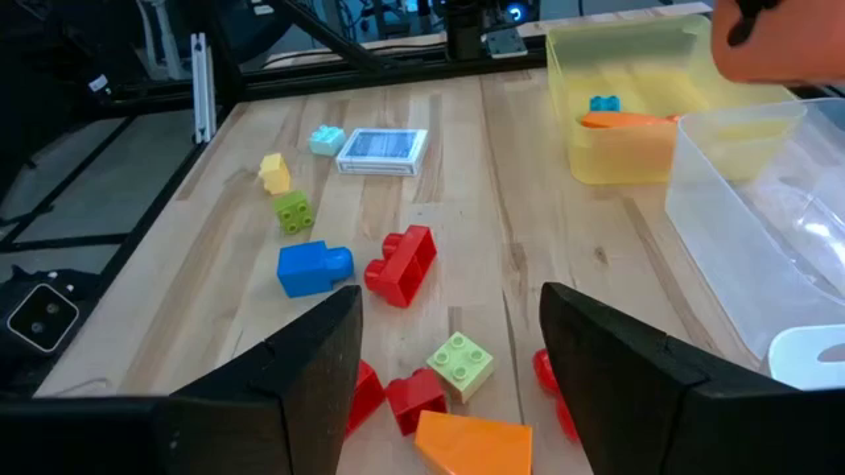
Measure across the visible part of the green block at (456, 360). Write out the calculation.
True size ~ 3.4 cm
Edge pixels: (442, 346), (480, 384)
Size in the image = sqrt((480 - 442)**2 + (384 - 346)**2) = 54 px
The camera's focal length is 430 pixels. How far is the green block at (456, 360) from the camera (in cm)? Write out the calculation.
Depth = focal length * true size / size in the image = 430 * 3.4 / 54 = 27.1 cm
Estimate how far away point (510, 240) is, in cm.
37.9
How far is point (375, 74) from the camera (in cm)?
64.2
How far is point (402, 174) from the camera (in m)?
0.47
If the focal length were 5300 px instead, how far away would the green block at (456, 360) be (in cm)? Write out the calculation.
Depth = focal length * true size / size in the image = 5300 * 3.4 / 54 = 333.7 cm
